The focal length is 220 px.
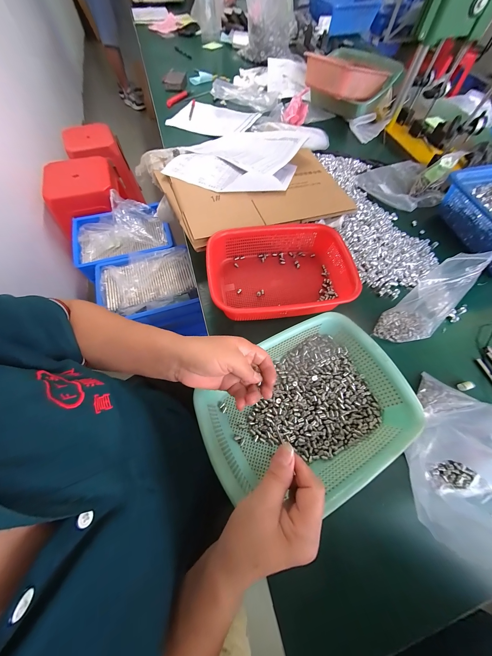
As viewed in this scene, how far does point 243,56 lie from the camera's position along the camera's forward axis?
40.89 inches

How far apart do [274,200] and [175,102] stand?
2.281ft

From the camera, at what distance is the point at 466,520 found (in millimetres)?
308

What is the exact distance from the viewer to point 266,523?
18.8 centimetres

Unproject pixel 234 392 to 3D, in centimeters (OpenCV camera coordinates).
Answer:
(-1.6, 8.6, 29.2)

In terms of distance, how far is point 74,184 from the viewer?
1035 mm

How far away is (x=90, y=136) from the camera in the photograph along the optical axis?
127.2 cm

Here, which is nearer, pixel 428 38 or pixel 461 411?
pixel 461 411

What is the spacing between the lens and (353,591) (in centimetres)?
30.6

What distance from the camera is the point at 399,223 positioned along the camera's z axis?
60.9cm

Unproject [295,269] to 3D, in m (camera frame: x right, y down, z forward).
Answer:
(0.115, -0.136, 0.509)

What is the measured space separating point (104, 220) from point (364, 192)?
3.481ft

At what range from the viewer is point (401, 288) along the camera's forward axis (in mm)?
507

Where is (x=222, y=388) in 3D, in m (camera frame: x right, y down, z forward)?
(-0.031, 0.082, 0.295)

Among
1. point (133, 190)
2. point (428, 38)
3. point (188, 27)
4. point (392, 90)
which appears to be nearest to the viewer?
point (428, 38)

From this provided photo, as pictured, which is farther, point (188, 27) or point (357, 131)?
point (188, 27)

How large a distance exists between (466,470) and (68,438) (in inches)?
21.45

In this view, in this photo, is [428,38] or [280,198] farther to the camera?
[428,38]

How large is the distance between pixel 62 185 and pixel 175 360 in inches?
49.78

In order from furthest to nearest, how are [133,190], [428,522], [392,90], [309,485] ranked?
1. [133,190]
2. [392,90]
3. [428,522]
4. [309,485]

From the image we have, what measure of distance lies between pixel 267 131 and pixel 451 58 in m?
0.60

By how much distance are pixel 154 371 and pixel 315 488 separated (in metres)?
0.21

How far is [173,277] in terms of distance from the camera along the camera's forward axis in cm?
89.3
